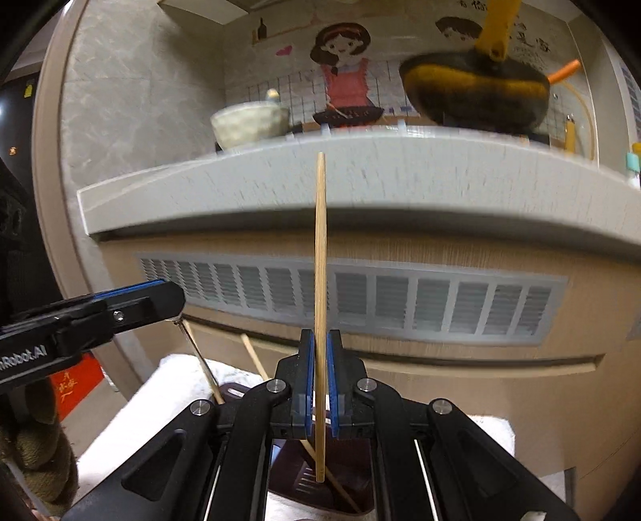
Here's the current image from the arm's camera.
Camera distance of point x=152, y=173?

Estimated at 50.3 cm.

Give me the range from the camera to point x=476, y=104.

I'd estimate 24.0 cm.

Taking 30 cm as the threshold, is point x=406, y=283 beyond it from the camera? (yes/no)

No.

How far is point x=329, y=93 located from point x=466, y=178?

My estimate is 68.0 cm.

